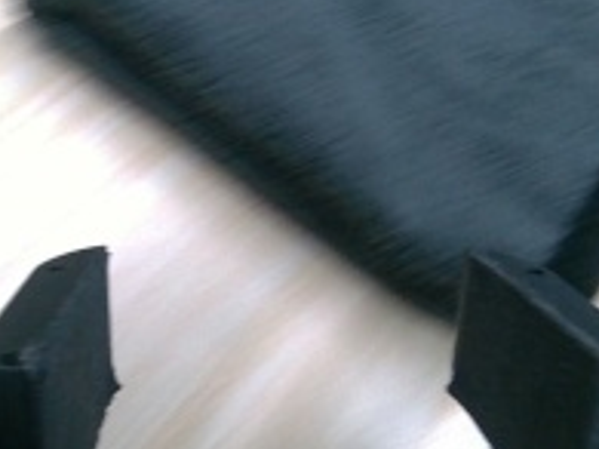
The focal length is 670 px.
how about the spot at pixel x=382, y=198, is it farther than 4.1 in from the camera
yes
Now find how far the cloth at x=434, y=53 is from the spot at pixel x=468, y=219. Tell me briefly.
Roughly 2.0 in.
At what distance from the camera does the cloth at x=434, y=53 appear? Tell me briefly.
Looks like 7.1 in.
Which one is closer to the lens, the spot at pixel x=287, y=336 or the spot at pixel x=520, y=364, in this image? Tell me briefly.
The spot at pixel x=520, y=364 is nearer the lens.
